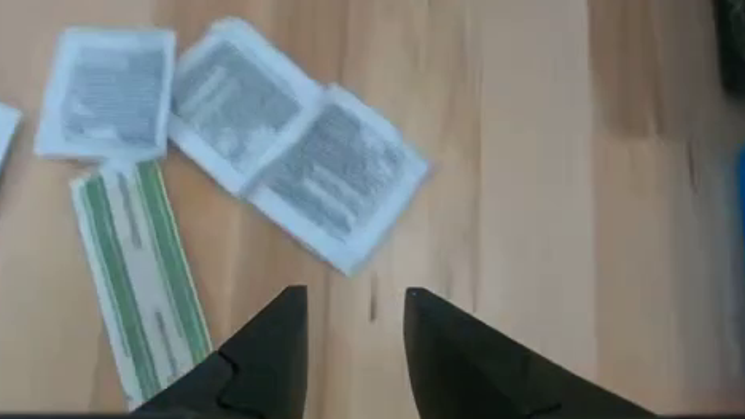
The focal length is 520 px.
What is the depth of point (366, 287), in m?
0.185
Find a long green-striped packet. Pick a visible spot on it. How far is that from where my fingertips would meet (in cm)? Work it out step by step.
Where the fingertips would meet: at (358, 307), depth ≈ 10.9 cm
Long green-striped packet: at (150, 305), depth ≈ 18.0 cm
Ahead = object depth - fingertip depth = 18.0 - 10.9 = 7.1 cm
Right of the fingertips ≈ -6.5 cm
Down from the fingertips ≈ 1.2 cm
Total distance = √(ahead² + right² + down²) = √(7.1² + (-6.5)² + 1.2²) = 9.7 cm
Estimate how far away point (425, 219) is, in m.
0.191
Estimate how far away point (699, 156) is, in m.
0.200
